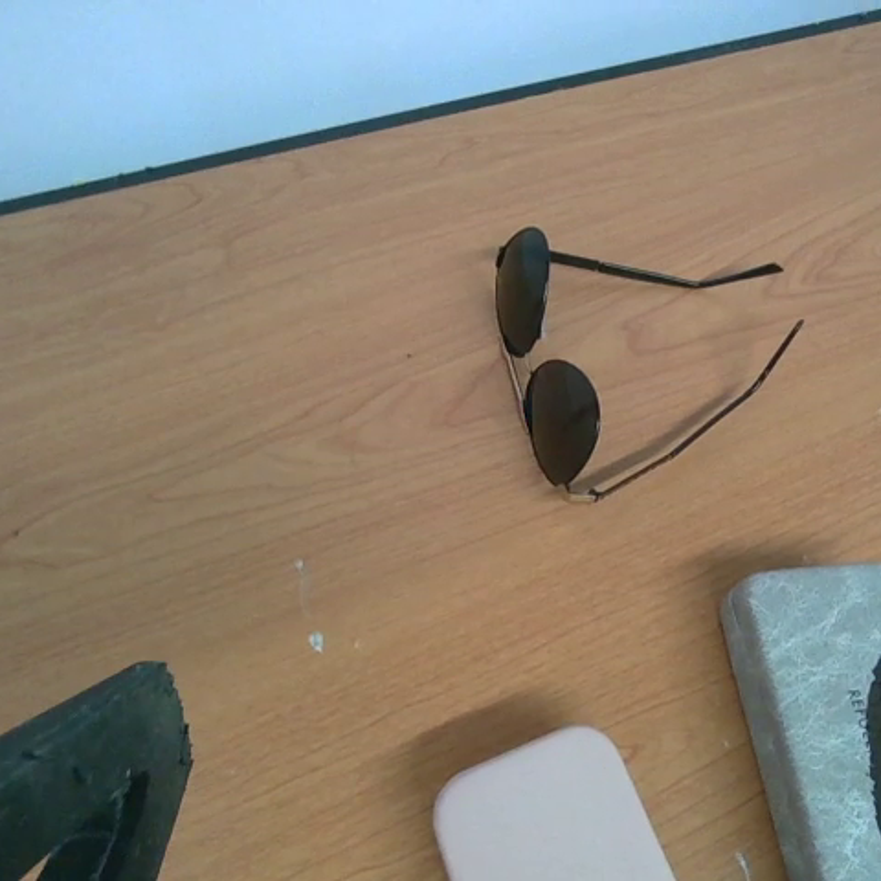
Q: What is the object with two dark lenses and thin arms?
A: A pair of sunglasses
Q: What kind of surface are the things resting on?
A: They are resting on a light brown surface with a wood grain look.
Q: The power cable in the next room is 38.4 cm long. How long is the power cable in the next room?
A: The power cable in the next room is 38.4 cm long.
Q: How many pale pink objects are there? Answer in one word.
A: One
Q: Lining up with the grey case at (825, 707) — what's the left/right and up/down move for the gripper?
A: Right 11.2cm; down 12.6cm
Q: How far off are the gripper fingertips from the dark sunglasses at (549, 373)?
A: Roughly 24.2cm
